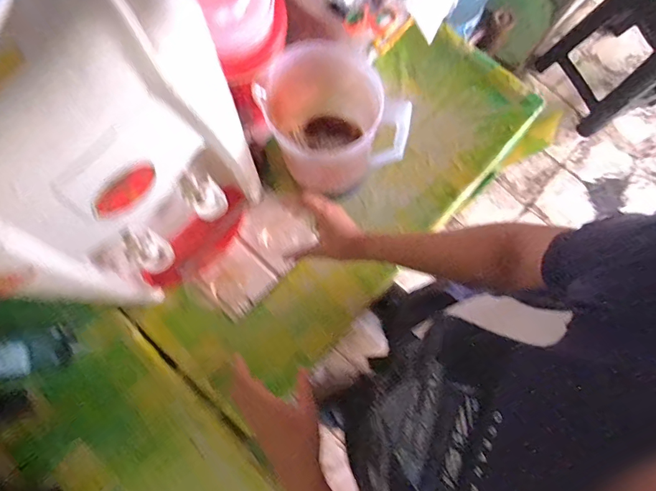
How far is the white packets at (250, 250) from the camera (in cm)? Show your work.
Edges: (294, 210), (212, 308)
Physical size ≈ 22.2 cm
Size in pixels = √((294 − 212)² + (308 − 210)²) = 128 px
Focal length ≈ 440 px
Distance from the camera = focal length × physical size ÷ size in pixels = 440 × 22.2 ÷ 128 = 76.3 cm
